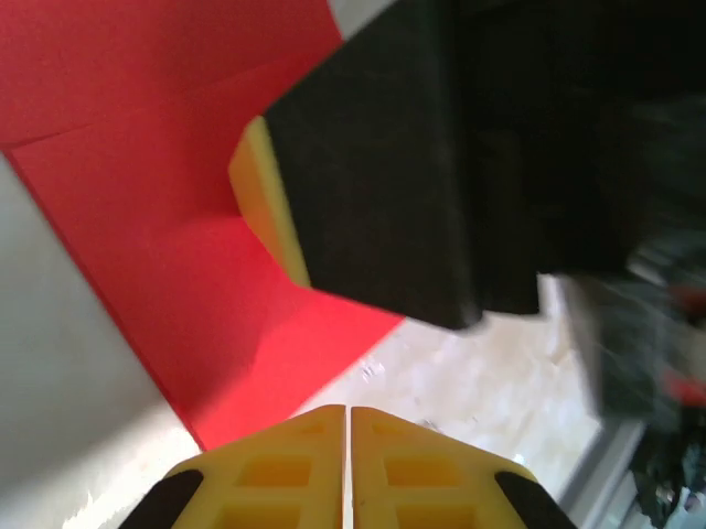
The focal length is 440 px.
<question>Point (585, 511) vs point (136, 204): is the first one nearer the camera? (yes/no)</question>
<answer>No</answer>
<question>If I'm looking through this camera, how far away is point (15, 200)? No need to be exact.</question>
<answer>About 90mm</answer>
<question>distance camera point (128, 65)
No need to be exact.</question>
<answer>About 100mm</answer>
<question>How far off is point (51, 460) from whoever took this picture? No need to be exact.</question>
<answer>About 96mm</answer>
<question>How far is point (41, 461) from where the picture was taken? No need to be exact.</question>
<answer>About 95mm</answer>
